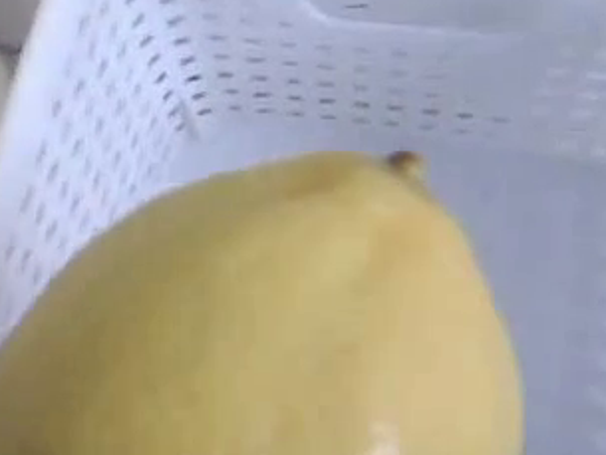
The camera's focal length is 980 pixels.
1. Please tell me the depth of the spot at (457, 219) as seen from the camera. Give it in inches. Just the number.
10.1
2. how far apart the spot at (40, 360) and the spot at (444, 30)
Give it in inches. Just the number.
6.2
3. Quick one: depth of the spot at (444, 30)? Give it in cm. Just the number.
22.7
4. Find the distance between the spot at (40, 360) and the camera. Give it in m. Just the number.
0.091
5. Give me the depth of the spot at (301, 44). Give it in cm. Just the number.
24.0
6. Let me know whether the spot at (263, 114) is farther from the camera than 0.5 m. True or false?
false
